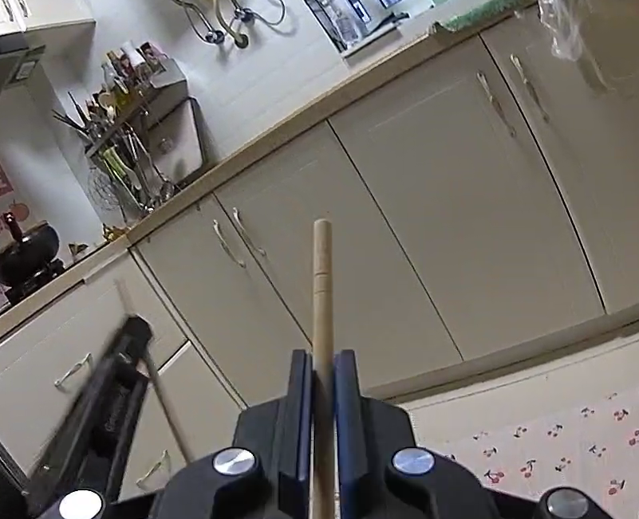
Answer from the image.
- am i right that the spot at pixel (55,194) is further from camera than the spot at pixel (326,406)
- yes
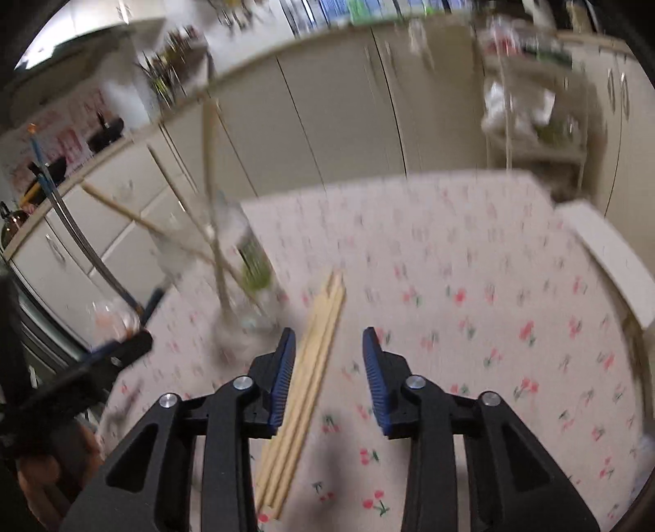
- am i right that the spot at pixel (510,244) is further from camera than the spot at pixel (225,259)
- yes
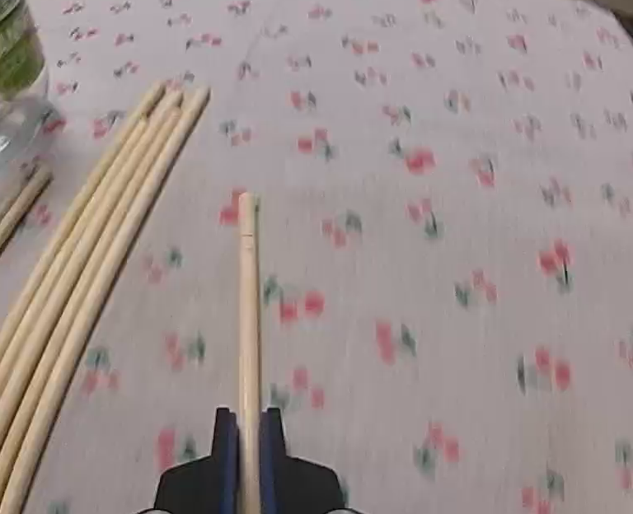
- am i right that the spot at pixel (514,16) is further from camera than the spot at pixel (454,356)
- yes
